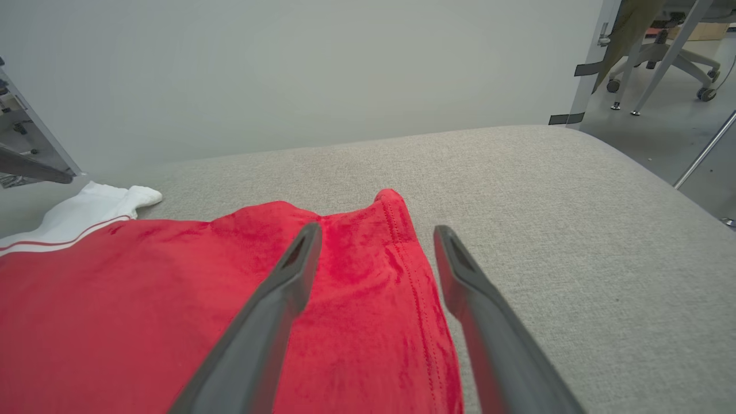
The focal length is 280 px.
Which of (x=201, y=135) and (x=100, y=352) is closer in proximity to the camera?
(x=100, y=352)

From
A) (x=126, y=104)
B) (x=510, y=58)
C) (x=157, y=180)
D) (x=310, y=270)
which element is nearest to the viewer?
(x=310, y=270)

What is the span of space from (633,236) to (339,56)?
1.635 ft

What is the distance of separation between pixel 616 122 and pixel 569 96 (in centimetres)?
117.9

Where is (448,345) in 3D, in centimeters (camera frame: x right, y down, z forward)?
(4.5, 7.7, 15.5)

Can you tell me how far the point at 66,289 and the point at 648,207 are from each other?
0.496 m

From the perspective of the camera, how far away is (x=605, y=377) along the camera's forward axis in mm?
140

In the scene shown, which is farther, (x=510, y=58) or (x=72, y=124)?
(x=72, y=124)

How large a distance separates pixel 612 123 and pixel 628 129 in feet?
0.254

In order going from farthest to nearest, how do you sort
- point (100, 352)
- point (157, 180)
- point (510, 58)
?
point (510, 58) → point (157, 180) → point (100, 352)

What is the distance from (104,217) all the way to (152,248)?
0.100 meters

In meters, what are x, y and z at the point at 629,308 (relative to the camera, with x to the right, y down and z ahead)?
(0.162, 0.062, 0.166)

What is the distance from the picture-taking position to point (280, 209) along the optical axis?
0.228m

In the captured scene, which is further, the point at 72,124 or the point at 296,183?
the point at 72,124

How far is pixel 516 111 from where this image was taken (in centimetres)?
56.0

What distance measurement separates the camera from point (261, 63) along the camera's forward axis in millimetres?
533

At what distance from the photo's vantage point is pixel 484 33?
47.7cm

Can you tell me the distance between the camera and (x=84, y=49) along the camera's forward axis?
0.530 m

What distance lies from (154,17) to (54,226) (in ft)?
1.364

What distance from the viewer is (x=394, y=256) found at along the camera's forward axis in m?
0.205

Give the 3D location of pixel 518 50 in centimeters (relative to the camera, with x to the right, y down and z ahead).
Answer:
(27.0, -27.7, 48.9)

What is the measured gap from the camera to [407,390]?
143 mm

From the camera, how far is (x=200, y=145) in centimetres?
65.8
